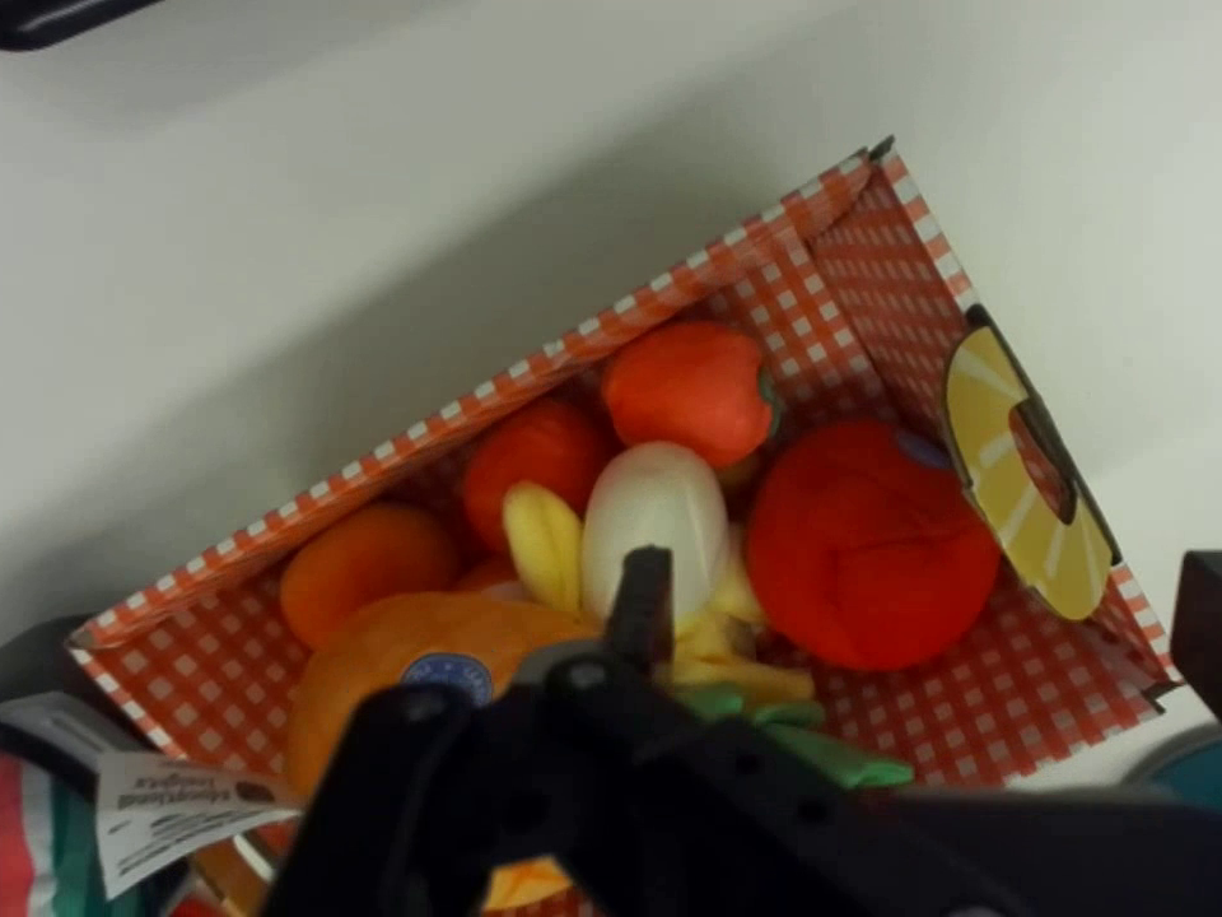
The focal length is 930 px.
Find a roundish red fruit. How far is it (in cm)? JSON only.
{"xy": [870, 547], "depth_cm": 27.9}
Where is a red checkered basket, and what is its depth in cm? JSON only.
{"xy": [915, 282], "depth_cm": 24.9}
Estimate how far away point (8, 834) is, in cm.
29.0
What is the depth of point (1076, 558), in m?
0.24
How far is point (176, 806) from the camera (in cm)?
22.1
